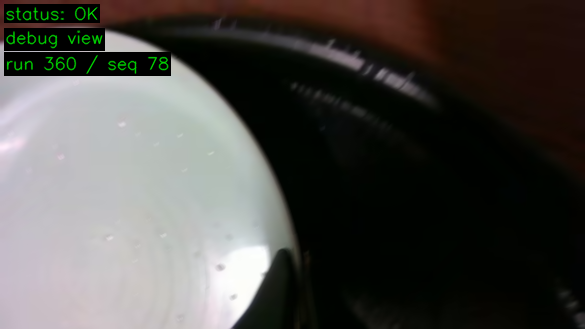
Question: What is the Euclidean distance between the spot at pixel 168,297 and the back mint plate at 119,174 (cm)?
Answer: 5.1cm

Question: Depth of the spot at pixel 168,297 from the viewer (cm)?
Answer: 11.0cm

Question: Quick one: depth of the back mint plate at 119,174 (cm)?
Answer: 11.5cm

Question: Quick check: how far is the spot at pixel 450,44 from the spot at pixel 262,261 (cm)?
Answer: 10.6cm

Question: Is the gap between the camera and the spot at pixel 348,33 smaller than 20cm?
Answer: yes

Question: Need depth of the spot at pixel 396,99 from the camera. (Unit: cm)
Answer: 10.1cm

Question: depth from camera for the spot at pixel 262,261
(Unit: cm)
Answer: 10.2cm

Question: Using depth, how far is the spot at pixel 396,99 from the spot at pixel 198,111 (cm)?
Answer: 6.9cm

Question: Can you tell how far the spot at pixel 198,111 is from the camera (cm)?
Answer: 10.6cm

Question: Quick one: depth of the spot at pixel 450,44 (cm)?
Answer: 11.2cm

